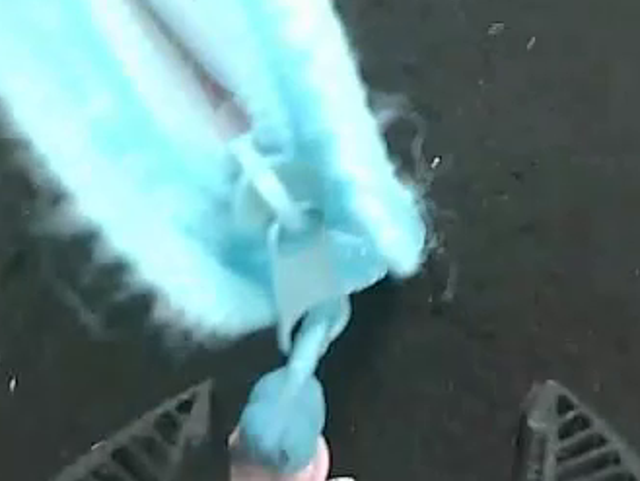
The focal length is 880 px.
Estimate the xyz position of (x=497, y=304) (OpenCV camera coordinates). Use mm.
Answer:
(54, 20, 271)

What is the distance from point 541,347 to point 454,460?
0.05 meters

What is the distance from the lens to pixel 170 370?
237mm

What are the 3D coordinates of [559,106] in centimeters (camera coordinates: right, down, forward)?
(8.0, -4.5, 29.8)

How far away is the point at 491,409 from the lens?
26.0 centimetres

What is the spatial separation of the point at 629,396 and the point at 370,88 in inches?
4.89

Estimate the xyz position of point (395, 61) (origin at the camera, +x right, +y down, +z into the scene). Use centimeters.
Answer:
(2.4, -5.7, 28.6)

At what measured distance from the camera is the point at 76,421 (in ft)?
0.74

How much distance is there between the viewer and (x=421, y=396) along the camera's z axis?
25.6cm

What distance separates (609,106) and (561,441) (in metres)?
0.21

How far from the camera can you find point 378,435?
24.9 cm

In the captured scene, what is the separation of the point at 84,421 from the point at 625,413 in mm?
160

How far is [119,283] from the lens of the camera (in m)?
0.24

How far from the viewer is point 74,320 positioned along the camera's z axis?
0.771 feet

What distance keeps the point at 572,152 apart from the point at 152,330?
0.15 metres

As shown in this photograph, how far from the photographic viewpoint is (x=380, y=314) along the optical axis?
0.26m

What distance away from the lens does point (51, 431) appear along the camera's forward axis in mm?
225

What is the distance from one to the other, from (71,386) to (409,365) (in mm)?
96
